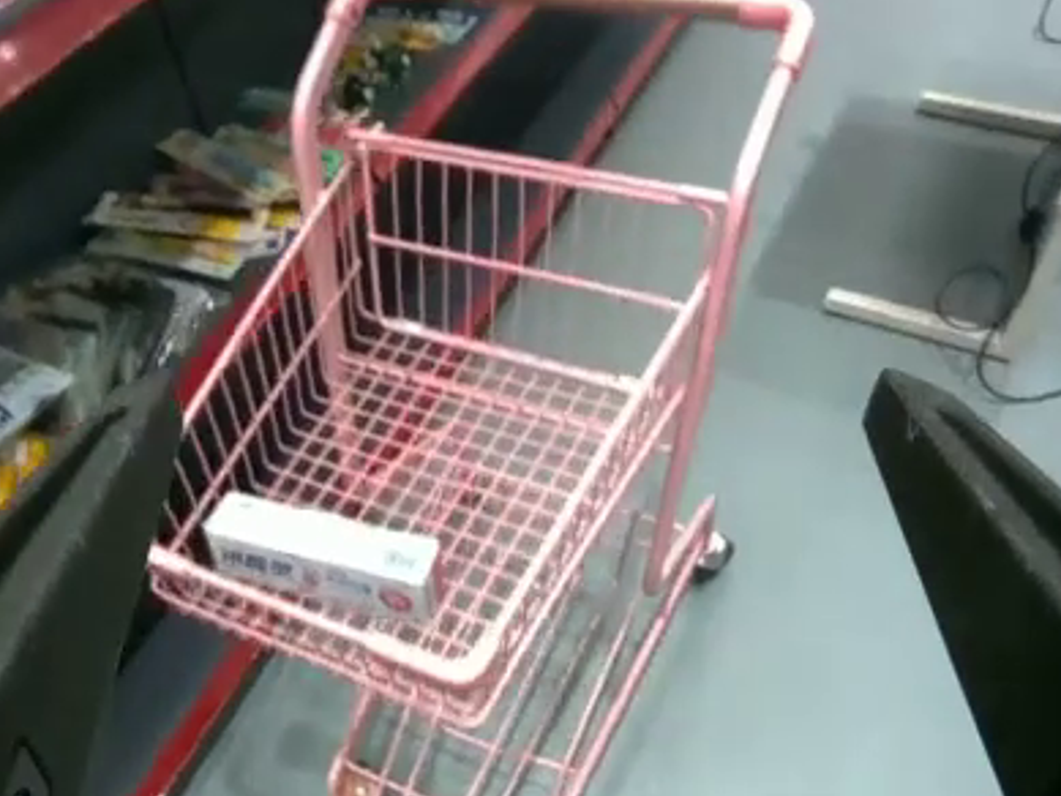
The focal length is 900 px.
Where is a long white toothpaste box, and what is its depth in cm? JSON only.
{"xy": [298, 552], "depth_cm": 70.5}
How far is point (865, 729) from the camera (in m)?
1.20
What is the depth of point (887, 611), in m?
1.29
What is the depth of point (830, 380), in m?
1.54
